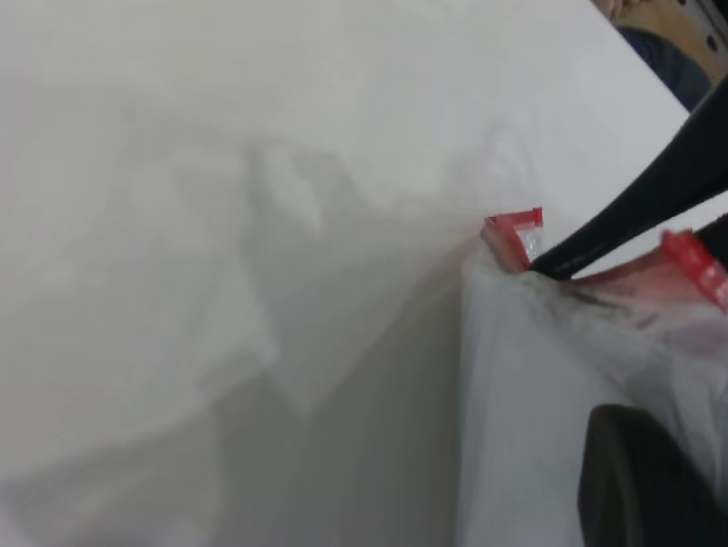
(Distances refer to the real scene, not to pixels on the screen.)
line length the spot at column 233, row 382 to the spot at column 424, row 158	16 centimetres
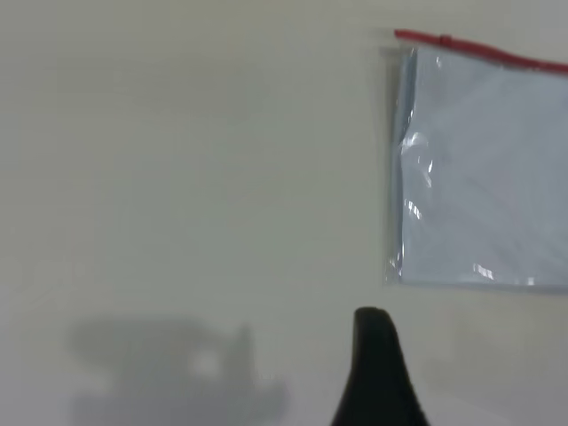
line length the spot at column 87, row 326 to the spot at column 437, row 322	28 centimetres
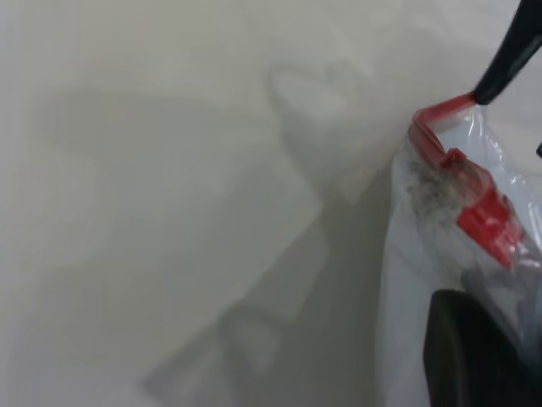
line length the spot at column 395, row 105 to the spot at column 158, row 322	19 centimetres
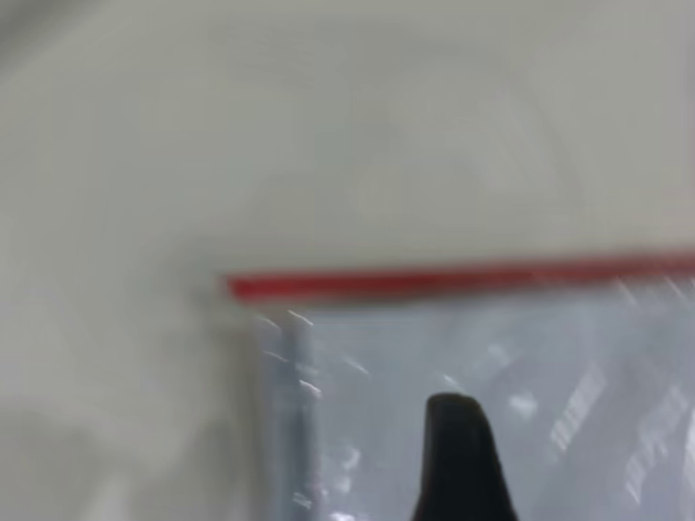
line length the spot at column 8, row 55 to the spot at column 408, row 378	18 centimetres
